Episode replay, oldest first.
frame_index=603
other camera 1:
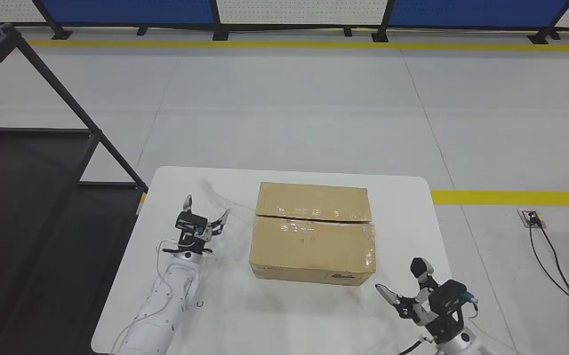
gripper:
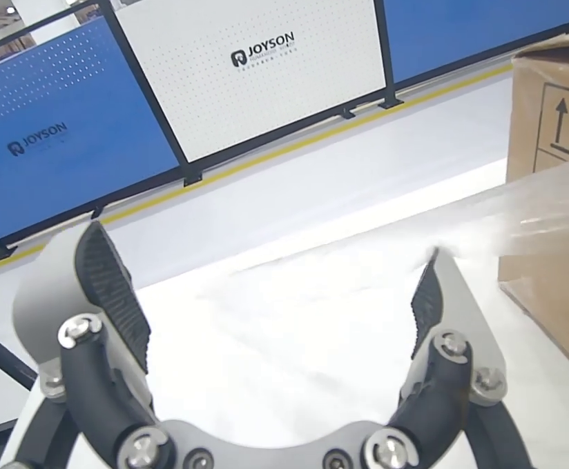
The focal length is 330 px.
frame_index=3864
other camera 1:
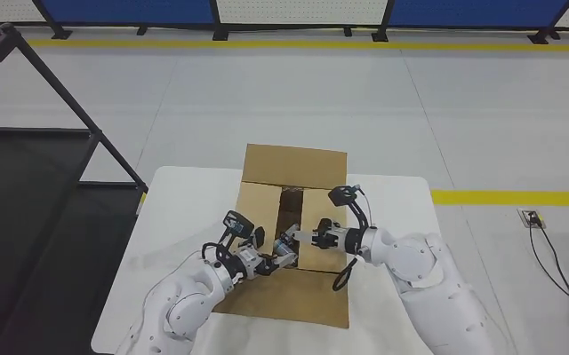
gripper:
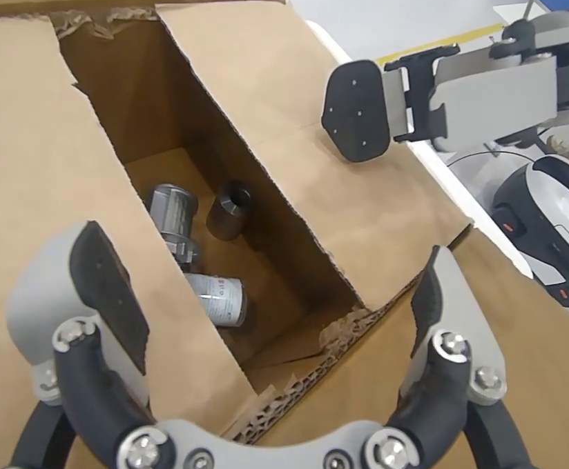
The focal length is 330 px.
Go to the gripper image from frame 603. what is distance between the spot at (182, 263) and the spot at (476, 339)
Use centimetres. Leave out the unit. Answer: 156
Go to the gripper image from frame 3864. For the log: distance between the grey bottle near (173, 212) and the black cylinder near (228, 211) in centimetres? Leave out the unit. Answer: 5
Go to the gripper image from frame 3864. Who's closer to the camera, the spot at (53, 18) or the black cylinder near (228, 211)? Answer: spot at (53, 18)
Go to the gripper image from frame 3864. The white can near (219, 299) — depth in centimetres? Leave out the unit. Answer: 25
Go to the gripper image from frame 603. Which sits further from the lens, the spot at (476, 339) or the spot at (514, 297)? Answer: spot at (514, 297)
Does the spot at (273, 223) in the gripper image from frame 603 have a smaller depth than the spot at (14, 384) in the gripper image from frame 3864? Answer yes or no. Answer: No
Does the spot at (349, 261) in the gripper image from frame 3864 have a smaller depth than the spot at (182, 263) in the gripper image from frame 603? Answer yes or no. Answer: Yes
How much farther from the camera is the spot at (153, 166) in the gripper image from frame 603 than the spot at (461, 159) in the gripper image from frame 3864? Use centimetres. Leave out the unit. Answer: 34
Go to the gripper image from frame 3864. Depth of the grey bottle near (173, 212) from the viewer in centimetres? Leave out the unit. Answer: 27
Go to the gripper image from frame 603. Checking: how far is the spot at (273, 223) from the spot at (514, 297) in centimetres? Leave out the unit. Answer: 138
